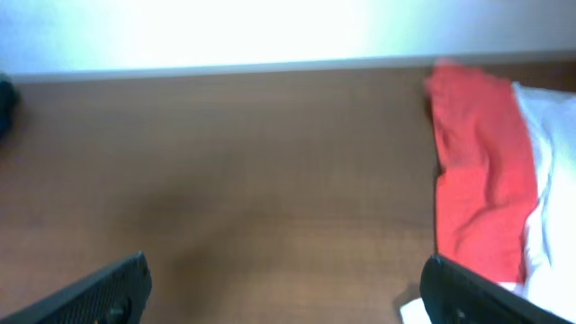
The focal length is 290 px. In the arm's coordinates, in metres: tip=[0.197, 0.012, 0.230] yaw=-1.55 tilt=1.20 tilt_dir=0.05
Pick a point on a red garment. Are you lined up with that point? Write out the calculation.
Red garment: pixel (487, 192)
Going straight down, the gripper lands: below the image
Offset right in the image ≈ 0.243 m
Offset up in the image ≈ 0.193 m
Image right, in the arm's axes = (cos(yaw), sin(yaw)) = (cos(-1.55), sin(-1.55)) = (0.021, -1.000)
Image up, in the arm's axes = (-sin(yaw), cos(yaw)) = (1.000, 0.021)
Move = offset right × image right + offset up × image up = 0.243 × (0.021, -1.000) + 0.193 × (1.000, 0.021) = (0.198, -0.239) m
New position = tip + move = (0.197, 0.012) + (0.198, -0.239) = (0.395, -0.227) m
Distance to move = √(0.198² + (-0.239)²) = 0.310 m
Lined up (within 0.02 m)? 0.310 ≥ 0.02, so no
